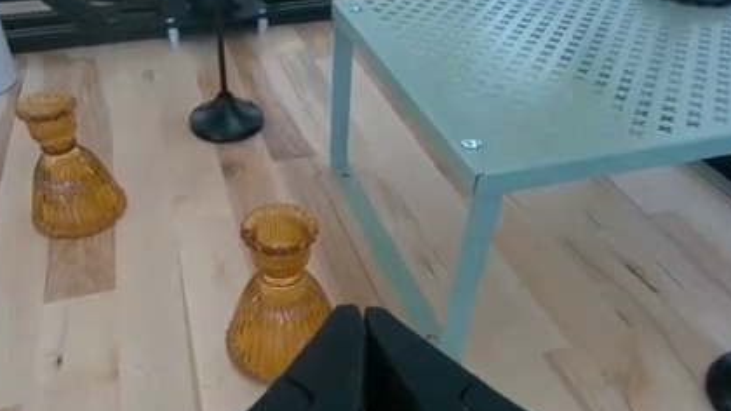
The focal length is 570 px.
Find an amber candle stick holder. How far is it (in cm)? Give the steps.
Location: (282, 310)
Edge pixels: (245, 289), (328, 299)
Size in the image = sqrt((328 - 245)^2 + (299 - 289)^2) = 84 px
Real size ≈ 4.7 cm
Distance from the camera = focal length * real size / size in the image = 570 * 4.7 / 84 = 31.9 cm
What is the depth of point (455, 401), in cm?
6.8
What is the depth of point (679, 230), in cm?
41.8
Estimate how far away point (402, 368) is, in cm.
7.8
